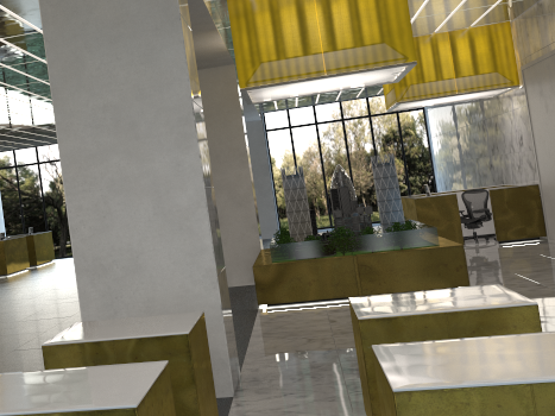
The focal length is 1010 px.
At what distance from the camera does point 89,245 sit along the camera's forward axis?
38.9 ft

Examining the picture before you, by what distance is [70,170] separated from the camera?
38.8 feet

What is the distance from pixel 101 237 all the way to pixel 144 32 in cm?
242

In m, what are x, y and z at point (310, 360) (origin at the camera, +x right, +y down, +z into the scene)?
(0.37, 1.96, 13.90)

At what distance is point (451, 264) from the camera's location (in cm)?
2001

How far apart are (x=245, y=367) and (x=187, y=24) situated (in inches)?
177

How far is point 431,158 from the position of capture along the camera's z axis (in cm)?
5083

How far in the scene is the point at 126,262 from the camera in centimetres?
1184

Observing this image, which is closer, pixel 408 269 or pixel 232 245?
pixel 408 269

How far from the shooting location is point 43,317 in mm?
22440

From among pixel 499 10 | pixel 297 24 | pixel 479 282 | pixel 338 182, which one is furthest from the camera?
pixel 499 10

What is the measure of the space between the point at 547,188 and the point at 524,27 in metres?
4.17

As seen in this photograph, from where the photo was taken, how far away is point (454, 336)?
8733 mm

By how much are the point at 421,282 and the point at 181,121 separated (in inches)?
363

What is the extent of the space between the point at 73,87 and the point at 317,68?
845 cm

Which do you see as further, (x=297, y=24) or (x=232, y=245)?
(x=232, y=245)

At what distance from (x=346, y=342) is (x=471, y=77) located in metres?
16.7

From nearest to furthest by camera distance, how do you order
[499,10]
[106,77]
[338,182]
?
[106,77]
[338,182]
[499,10]

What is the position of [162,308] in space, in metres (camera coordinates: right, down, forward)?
(-1.29, 1.16, 11.85)

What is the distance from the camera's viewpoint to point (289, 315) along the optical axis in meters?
18.9

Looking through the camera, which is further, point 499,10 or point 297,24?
point 499,10

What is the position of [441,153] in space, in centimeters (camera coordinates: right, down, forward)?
(664, -235, 4773)

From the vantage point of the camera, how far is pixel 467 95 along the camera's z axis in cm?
3153
